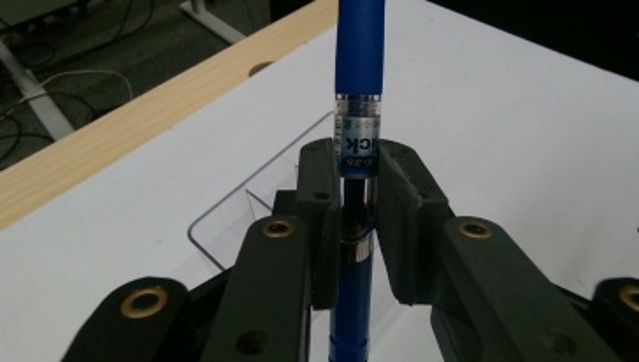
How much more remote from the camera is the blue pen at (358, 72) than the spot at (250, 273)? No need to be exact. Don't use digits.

Thirty-five millimetres

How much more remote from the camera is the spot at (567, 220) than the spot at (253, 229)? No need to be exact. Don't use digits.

Two hundred forty-three millimetres

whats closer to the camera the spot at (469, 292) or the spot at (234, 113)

The spot at (469, 292)

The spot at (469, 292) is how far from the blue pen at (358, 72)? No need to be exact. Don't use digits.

Sixty-one millimetres

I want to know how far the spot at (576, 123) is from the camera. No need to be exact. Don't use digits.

Three hundred eighty-three millimetres

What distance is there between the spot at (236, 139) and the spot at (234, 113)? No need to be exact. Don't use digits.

Thirty-nine millimetres

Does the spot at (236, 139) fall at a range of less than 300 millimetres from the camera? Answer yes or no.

No

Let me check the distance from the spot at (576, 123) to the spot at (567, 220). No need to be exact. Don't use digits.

One hundred twenty-six millimetres

